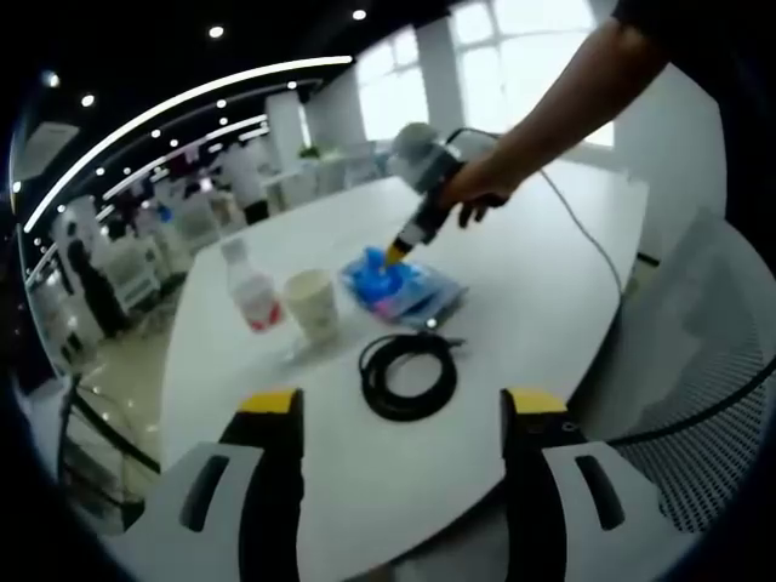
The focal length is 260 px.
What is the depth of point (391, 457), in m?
0.198
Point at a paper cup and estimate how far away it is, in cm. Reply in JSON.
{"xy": [308, 291], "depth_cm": 30.1}
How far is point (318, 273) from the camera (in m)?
0.338
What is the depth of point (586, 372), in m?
0.225
